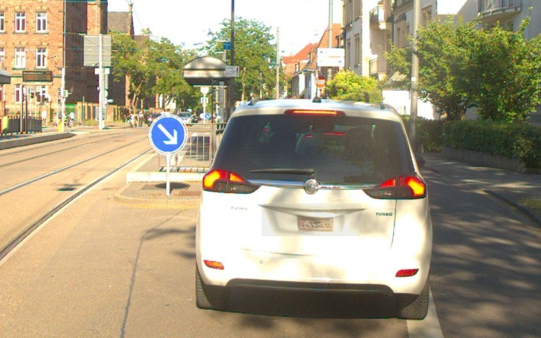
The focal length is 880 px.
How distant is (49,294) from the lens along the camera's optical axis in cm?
763

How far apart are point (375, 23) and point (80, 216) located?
175 feet

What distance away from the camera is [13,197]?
52.7ft

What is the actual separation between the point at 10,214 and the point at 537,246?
7577mm

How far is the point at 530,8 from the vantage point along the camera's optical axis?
34184 mm

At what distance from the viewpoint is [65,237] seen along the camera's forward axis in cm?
1098

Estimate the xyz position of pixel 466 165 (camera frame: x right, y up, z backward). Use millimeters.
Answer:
(5735, 97, -25920)

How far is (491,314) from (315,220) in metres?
1.88

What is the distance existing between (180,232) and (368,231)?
18.2 feet

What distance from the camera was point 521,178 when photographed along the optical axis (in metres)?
21.7

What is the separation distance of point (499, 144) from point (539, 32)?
10.8 metres

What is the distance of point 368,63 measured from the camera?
219 feet

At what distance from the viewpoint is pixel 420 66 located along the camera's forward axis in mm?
34831

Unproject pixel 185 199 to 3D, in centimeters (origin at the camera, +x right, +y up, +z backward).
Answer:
(-141, -48, -1471)

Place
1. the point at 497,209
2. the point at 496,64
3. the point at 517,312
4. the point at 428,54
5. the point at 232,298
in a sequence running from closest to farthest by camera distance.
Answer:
the point at 232,298, the point at 517,312, the point at 497,209, the point at 496,64, the point at 428,54

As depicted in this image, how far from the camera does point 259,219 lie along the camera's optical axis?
6315 mm

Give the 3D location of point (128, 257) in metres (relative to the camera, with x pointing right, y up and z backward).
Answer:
(-1.52, -0.89, -9.51)

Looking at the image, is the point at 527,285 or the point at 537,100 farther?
the point at 537,100

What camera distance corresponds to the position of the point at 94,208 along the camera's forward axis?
14.1 m

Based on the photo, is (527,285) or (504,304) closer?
(504,304)

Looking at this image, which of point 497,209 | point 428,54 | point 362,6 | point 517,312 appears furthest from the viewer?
point 362,6

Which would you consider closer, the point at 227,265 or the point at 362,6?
the point at 227,265

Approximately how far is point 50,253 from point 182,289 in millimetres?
2468
